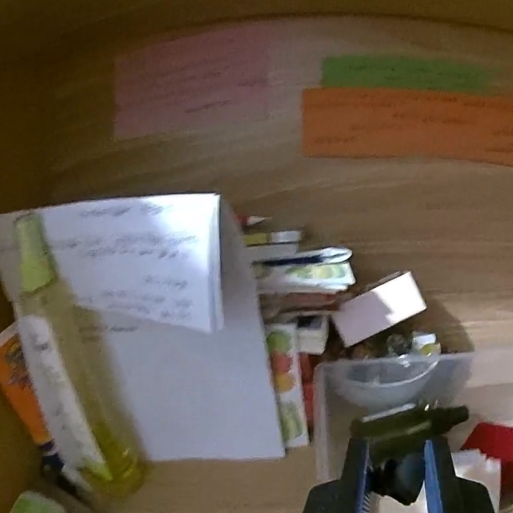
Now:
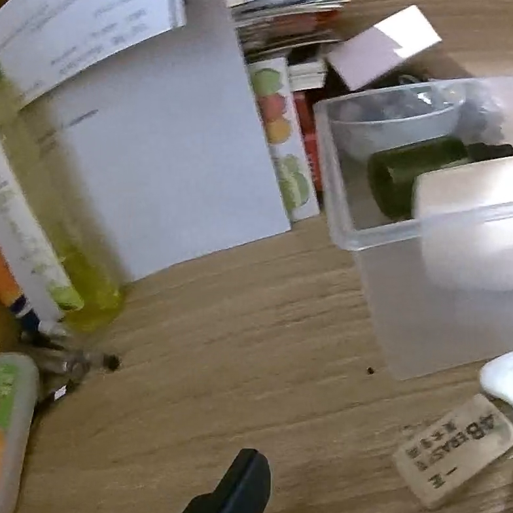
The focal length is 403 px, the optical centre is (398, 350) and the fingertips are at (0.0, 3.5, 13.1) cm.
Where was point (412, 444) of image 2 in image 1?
out of view
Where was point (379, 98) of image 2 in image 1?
[367, 363]
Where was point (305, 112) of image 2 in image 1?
[307, 368]
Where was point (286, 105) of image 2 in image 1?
[292, 362]
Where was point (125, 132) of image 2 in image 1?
[159, 354]
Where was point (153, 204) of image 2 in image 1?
[176, 412]
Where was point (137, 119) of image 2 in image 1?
[170, 348]
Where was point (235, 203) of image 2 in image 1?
[242, 425]
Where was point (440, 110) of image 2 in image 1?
[413, 377]
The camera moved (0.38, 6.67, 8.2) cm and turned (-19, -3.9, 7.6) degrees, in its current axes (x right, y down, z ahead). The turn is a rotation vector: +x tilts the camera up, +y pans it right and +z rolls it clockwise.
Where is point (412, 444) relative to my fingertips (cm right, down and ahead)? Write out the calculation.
Same point in image 1: out of view, so can't triangulate
Depth by eye ≈ 13.4 cm
Right of the camera = (x - centre x) * depth / focal length = (412 - 398) * 13.4 / 403 = 0.5 cm
Down from the camera = (y - centre y) * depth / focal length = (444 - 350) * 13.4 / 403 = 3.1 cm
Offset = (right, down, depth) - fingertips = (0.5, 3.1, 13.4) - (0.0, 3.5, 13.1) = (0.5, -0.4, 0.3) cm
Between the fingers? yes
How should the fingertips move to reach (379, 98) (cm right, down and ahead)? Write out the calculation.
Same point in image 1: (367, 363)
Lens distortion: too large to triangulate
Depth by eye ≈ 20.8 cm
Right of the camera ≈ -1.1 cm
Down from the camera ≈ -15.2 cm
Offset = (right, down, depth) - fingertips = (-1.1, -15.2, 20.8) - (0.0, 3.5, 13.1) = (-1.1, -18.7, 7.7) cm
Between the fingers? no
